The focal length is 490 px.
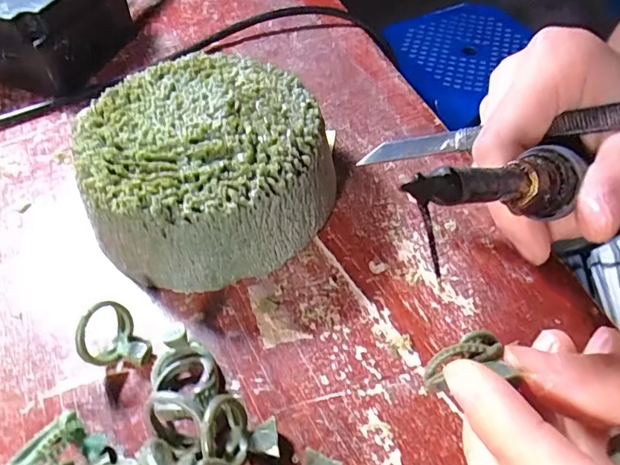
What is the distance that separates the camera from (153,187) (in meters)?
0.178

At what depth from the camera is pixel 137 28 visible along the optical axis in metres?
0.326

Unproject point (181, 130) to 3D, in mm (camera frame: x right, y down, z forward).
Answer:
(-51, -40, 194)

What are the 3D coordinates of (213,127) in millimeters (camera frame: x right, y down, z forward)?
(-38, -41, 193)

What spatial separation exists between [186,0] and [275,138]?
217 mm

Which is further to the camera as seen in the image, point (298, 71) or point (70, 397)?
point (298, 71)

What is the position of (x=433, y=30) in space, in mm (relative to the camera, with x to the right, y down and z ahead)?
(212, -346, 841)

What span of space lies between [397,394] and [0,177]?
217 millimetres

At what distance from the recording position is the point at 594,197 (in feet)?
0.455

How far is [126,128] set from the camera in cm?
19.6

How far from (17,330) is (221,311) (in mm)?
81

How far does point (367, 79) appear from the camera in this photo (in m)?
0.286

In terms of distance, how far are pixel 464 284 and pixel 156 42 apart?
9.77 inches

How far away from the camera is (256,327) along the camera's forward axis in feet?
0.625

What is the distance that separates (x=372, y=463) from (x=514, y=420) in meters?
0.068

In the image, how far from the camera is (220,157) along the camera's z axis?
0.615ft

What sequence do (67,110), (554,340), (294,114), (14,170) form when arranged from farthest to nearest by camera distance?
1. (67,110)
2. (14,170)
3. (294,114)
4. (554,340)

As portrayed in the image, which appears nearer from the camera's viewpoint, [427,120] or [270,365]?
[270,365]

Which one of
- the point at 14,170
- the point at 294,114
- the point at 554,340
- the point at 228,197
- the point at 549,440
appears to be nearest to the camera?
the point at 549,440

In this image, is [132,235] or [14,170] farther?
[14,170]

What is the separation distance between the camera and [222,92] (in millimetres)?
210

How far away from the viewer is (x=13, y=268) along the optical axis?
212mm

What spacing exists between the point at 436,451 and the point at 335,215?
10.5 centimetres
